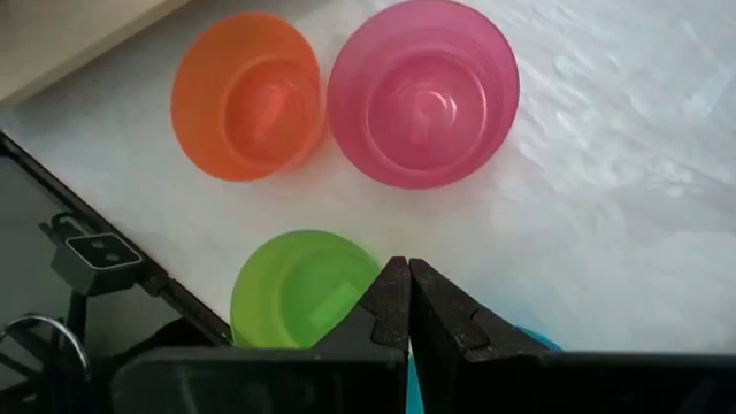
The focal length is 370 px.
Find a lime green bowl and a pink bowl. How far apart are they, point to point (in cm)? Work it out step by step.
Lime green bowl: pixel (307, 275), depth ≈ 30.1 cm
Pink bowl: pixel (422, 92), depth ≈ 28.6 cm
Difference across the image ≈ 17.0 cm
Depth difference = 30.1 - 28.6 = 1.5 cm
Distance = √(difference across the image² + depth difference²) = √(17.0² + 1.5²) = 17.1 cm
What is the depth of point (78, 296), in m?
0.341
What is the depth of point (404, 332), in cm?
6.3
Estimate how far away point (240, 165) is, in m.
0.310
